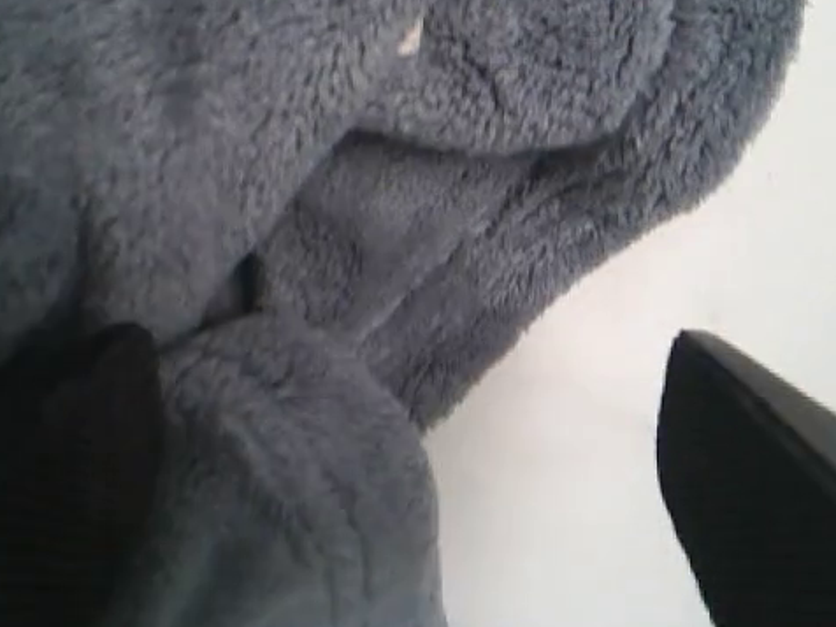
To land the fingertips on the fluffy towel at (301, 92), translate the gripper 1.5 cm to the left, 4.4 cm up and 2.1 cm forward.
